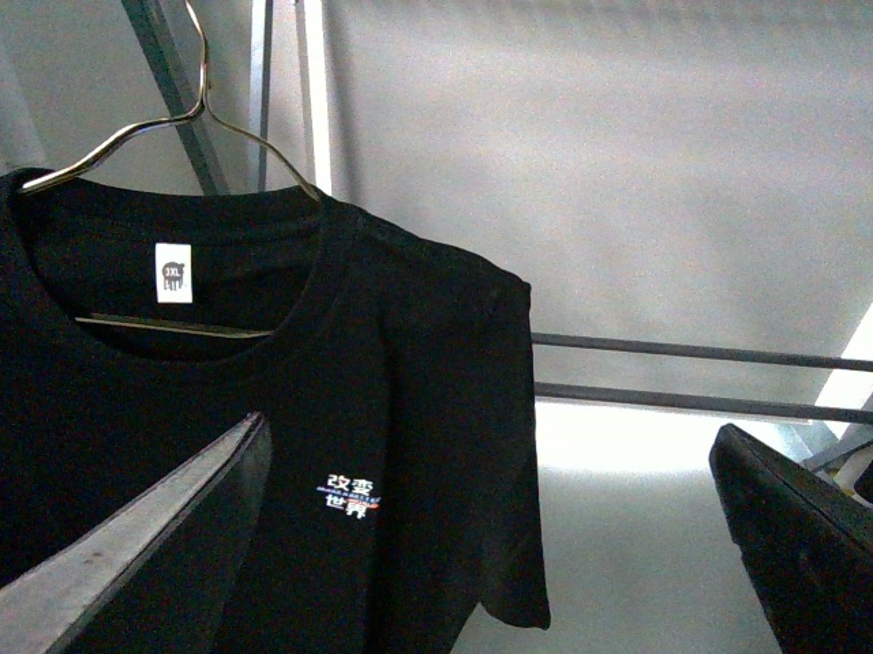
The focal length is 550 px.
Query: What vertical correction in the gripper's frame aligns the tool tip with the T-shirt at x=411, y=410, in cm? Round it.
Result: down by 14cm
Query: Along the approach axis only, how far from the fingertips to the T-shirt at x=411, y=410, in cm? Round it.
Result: ~19cm
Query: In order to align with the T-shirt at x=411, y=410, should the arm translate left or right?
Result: left
